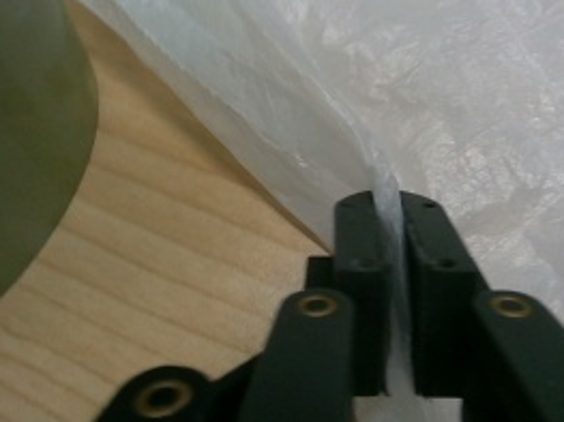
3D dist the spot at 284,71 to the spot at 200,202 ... 4.1 centimetres
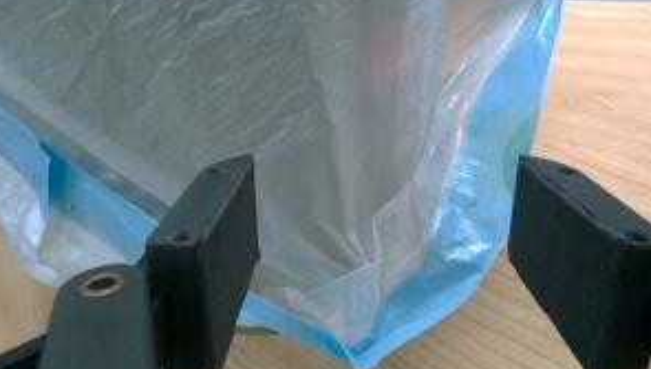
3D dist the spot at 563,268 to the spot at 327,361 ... 13.5 centimetres
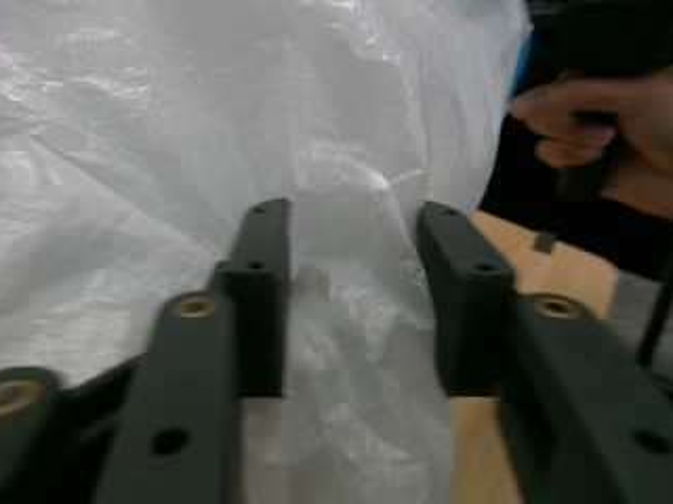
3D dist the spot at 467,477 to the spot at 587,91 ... 23.1 centimetres
